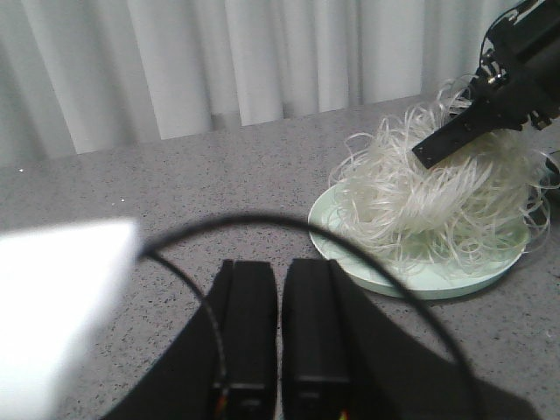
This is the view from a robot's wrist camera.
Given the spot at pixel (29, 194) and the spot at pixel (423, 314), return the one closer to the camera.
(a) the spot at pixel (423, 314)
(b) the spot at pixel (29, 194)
(a)
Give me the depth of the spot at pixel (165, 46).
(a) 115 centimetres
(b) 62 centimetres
(b)
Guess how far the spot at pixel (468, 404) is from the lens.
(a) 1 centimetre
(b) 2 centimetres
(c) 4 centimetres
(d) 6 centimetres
(d)
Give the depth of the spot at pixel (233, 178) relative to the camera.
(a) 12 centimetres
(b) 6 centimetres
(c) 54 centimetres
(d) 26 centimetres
(c)
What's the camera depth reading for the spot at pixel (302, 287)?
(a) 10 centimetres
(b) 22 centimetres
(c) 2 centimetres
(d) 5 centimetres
(a)
